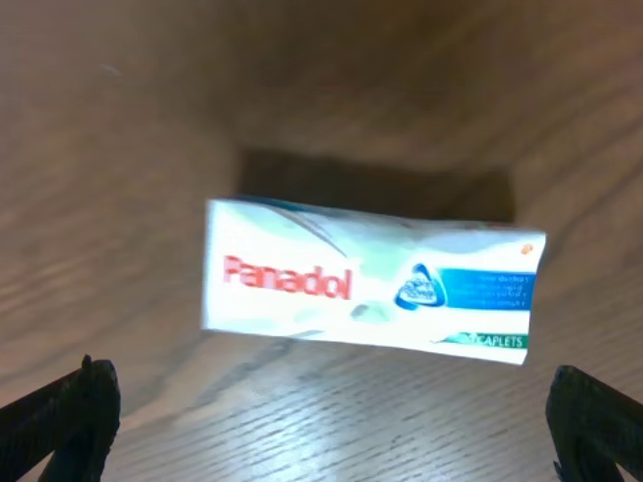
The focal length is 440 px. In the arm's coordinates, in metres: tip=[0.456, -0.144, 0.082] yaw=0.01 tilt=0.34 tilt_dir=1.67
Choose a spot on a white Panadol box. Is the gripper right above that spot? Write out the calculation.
White Panadol box: pixel (331, 275)
Where the gripper would land: (338, 319)
Gap right in the image ≈ -0.002 m
Gap up in the image ≈ 0.016 m
Image right, in the arm's axes = (cos(yaw), sin(yaw)) = (cos(0.01), sin(0.01)) = (1.000, 0.010)
Image up, in the arm's axes = (-sin(yaw), cos(yaw)) = (-0.010, 1.000)
Move = gap right × image right + gap up × image up = -0.002 × (1.000, 0.010) + 0.016 × (-0.010, 1.000) = (-0.002, 0.016) m
New position = tip + move = (0.456, -0.144) + (-0.002, 0.016) = (0.454, -0.128) m
Distance to move = √((-0.002)² + 0.016²) = 0.016 m
Lined up (within 0.02 m)? 0.016 < 0.02, so yes
